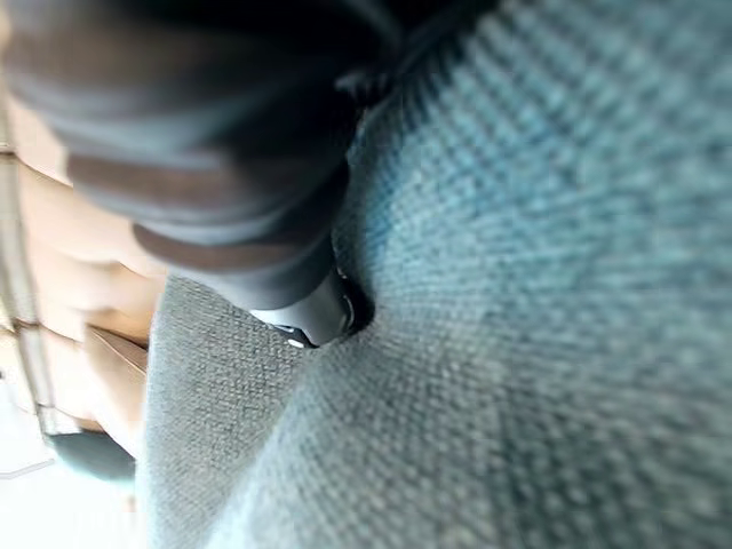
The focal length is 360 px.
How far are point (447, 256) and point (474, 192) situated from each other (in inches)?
0.50

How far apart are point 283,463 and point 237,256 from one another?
5.4 centimetres

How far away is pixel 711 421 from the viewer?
0.168ft

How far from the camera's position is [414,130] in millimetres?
70

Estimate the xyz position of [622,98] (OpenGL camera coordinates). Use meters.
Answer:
(0.033, 0.023, -0.043)

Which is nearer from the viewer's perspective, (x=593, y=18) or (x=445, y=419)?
(x=593, y=18)

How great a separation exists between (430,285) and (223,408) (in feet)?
0.285

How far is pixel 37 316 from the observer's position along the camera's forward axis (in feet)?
3.320

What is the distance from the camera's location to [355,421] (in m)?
0.076

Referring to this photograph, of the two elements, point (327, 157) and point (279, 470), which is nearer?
point (327, 157)

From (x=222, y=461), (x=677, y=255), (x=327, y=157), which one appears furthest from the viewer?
(x=222, y=461)

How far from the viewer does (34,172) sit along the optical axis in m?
0.702

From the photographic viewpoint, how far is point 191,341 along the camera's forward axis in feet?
0.444

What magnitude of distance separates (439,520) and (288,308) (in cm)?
5.0

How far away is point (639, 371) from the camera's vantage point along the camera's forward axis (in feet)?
0.192

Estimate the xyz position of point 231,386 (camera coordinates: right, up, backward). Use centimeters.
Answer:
(-4.0, -3.2, -12.1)

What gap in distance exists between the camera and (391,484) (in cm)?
6.4
